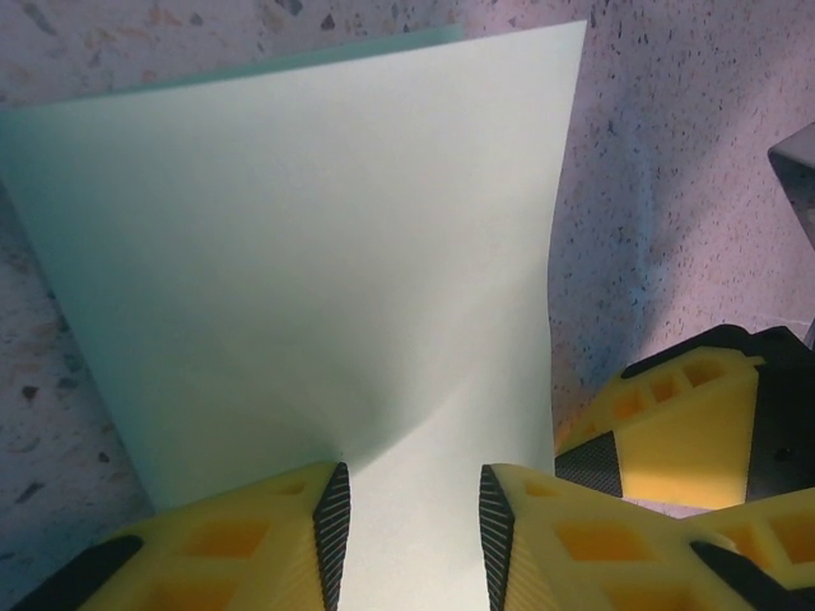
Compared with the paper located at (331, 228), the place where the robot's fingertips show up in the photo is lower.
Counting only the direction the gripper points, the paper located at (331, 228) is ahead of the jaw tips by 1.7 centimeters.
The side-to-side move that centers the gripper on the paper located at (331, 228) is 1.5 centimeters left.
